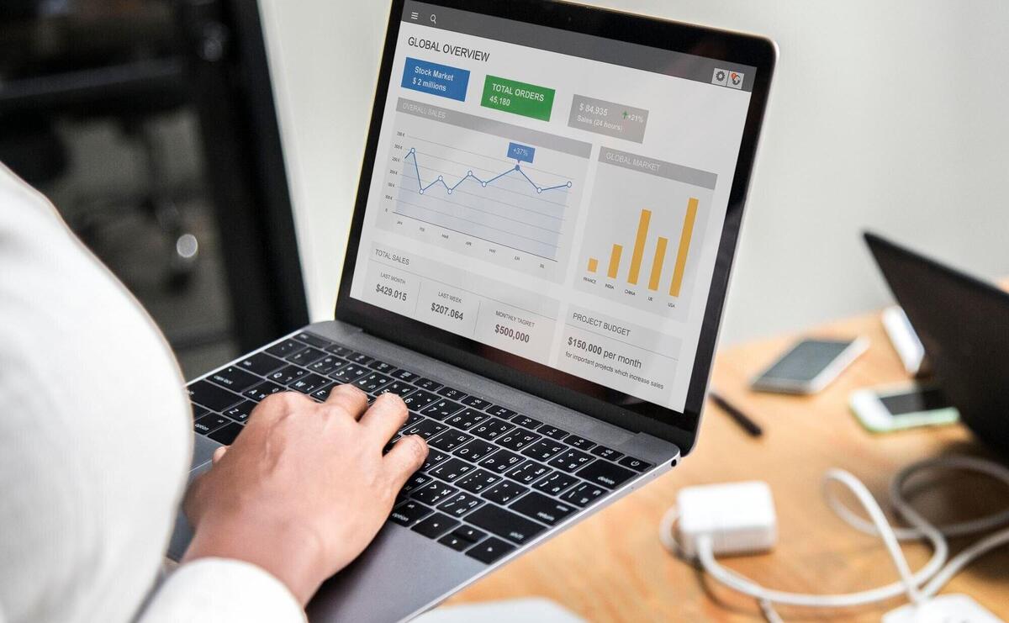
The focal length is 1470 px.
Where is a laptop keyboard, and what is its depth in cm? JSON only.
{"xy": [459, 430], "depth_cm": 79.4}
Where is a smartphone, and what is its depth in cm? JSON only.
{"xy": [809, 366], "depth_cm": 111.5}
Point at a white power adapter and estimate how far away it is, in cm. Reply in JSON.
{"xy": [726, 518], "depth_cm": 90.6}
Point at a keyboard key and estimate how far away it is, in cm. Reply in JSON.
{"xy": [504, 523], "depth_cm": 72.3}
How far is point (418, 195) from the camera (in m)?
0.849
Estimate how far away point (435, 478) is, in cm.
75.6
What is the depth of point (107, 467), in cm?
53.7
